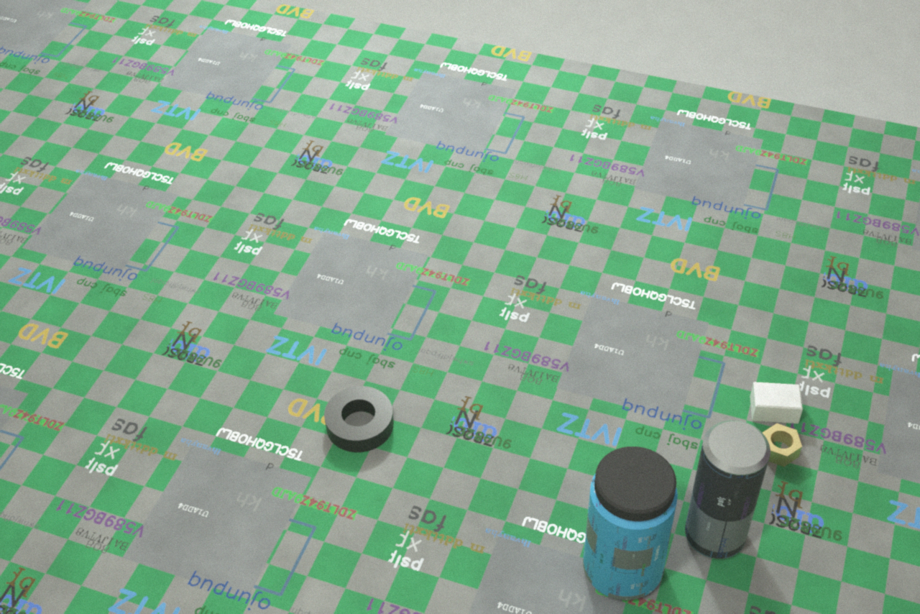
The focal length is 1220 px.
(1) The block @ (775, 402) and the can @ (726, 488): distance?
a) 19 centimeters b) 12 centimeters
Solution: a)
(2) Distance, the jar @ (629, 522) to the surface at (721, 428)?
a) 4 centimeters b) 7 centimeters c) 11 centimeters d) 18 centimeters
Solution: c)
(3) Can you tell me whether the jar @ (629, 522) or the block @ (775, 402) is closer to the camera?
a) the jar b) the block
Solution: a)
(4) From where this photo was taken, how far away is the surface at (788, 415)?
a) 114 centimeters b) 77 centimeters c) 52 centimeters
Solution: a)
